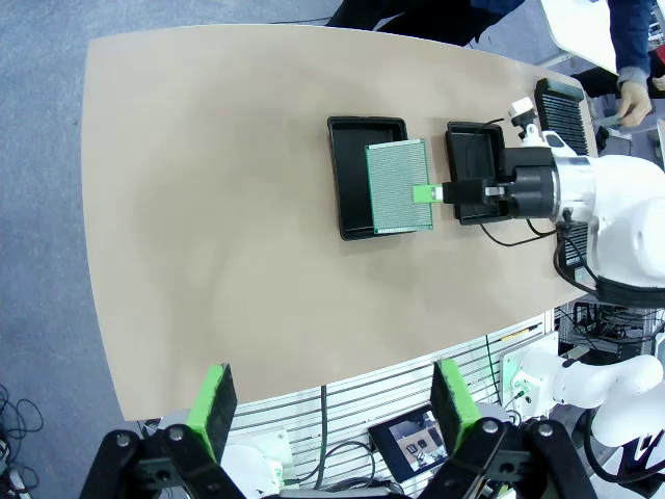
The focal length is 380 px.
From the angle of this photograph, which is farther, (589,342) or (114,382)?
(589,342)

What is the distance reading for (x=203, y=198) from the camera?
51.0 centimetres

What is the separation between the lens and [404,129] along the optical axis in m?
0.59

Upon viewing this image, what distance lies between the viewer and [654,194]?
1.068ft

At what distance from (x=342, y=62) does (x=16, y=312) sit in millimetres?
1448

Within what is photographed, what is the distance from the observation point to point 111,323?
1.527 ft

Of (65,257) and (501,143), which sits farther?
(65,257)

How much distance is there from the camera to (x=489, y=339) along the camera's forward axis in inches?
34.25

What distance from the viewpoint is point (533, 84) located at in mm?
750

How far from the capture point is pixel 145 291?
0.48 metres

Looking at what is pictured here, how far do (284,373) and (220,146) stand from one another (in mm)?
357

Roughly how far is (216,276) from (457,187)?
1.137 feet

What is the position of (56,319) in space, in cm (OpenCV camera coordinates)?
(-104.9, 24.6, 113.1)

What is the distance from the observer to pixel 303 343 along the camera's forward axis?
56.8cm

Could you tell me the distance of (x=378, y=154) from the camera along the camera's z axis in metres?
0.50

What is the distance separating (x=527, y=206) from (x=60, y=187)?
57.26 inches

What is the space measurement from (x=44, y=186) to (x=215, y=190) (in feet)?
3.62

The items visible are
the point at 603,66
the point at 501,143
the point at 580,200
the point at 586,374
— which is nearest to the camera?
the point at 580,200

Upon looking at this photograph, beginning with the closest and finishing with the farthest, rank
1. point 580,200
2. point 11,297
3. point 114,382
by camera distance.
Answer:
1. point 580,200
2. point 114,382
3. point 11,297

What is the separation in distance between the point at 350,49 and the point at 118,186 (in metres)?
0.44

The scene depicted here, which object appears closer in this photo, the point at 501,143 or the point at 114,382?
the point at 114,382

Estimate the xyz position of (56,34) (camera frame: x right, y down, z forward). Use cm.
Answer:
(-114.7, -91.2, 104.1)

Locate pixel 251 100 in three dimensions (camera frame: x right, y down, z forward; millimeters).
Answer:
(-124, -235, 529)
